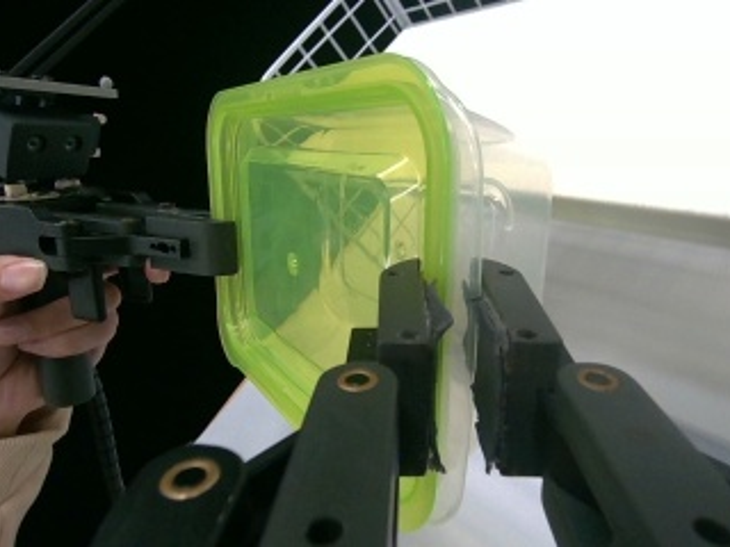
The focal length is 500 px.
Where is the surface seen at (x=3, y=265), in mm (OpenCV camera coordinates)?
(-154, -3, 224)

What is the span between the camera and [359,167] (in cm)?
17.8

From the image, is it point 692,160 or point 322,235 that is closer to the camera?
point 322,235

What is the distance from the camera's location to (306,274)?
0.690 ft

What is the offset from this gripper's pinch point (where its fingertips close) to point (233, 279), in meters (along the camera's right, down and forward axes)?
(-0.083, -0.004, 0.141)

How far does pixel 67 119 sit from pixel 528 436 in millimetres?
258

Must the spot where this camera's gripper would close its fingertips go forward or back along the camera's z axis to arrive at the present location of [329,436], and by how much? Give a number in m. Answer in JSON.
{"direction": "back", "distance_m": 0.053}

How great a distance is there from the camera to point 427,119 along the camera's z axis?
0.325 ft

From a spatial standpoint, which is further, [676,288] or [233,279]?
[676,288]

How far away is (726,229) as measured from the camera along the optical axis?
1.057ft

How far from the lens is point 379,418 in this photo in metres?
0.06

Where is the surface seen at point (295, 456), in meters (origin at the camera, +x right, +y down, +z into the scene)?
(-0.008, 0.020, 0.055)

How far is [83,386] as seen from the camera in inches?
11.17

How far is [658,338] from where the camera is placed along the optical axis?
31.5 cm

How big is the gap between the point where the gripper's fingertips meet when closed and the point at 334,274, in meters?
0.09

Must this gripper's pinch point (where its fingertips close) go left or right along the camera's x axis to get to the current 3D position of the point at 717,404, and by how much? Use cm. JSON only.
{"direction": "right", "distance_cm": 18.8}

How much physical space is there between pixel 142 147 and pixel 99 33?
0.719 feet

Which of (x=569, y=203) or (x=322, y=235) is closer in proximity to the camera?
(x=322, y=235)

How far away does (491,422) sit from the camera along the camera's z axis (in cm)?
7.7

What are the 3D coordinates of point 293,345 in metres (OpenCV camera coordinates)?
(-0.031, 0.032, 0.225)

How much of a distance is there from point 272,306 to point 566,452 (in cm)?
18.4

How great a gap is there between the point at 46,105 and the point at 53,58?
0.90 m

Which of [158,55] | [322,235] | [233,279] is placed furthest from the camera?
[158,55]

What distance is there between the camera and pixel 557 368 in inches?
2.82

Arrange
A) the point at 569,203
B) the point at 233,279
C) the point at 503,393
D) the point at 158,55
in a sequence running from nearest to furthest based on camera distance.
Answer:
the point at 503,393
the point at 233,279
the point at 569,203
the point at 158,55

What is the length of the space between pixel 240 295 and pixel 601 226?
294 mm

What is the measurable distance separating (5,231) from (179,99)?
94.5 centimetres
